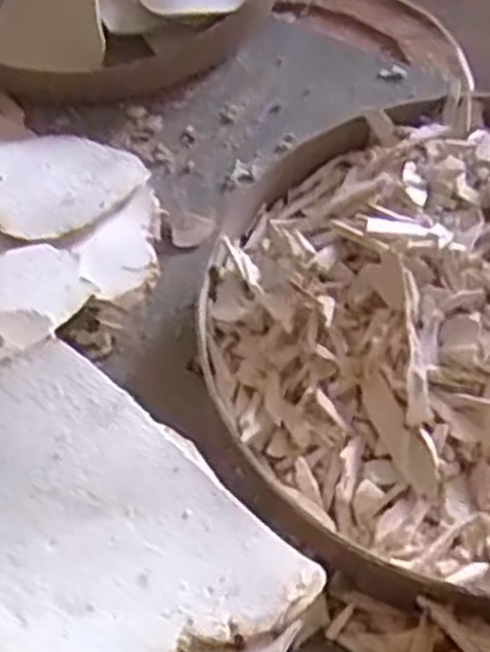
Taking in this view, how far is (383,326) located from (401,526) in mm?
97

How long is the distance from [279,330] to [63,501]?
5.77 inches

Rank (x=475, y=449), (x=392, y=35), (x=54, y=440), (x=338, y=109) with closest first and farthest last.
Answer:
(x=54, y=440) < (x=475, y=449) < (x=338, y=109) < (x=392, y=35)

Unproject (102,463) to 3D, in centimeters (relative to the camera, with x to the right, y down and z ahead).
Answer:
(-6.0, 5.7, 35.2)

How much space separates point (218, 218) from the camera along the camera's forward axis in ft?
1.724

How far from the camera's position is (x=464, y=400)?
40.3 centimetres

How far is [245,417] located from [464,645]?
0.143 meters

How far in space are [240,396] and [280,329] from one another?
4.2 centimetres

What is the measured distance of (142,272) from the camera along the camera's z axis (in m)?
0.478

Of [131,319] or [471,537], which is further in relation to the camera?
[131,319]

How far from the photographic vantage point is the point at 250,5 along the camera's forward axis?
23.46 inches

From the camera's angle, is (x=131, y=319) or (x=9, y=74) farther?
(x=9, y=74)

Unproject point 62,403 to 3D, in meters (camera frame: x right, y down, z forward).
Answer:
(-0.080, 0.034, 0.365)

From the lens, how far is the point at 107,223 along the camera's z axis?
503 millimetres

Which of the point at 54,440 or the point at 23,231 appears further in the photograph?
the point at 23,231

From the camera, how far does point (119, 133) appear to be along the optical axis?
58.1 centimetres

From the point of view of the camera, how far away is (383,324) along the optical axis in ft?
1.360

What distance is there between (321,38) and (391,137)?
15.9 cm

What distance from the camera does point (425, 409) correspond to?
40.0cm

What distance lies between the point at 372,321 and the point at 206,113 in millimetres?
243

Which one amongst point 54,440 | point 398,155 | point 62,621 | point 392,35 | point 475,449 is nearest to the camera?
point 62,621

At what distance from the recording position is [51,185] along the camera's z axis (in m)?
0.522

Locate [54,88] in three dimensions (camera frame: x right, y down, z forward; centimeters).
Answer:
(-13.9, -17.3, 58.9)
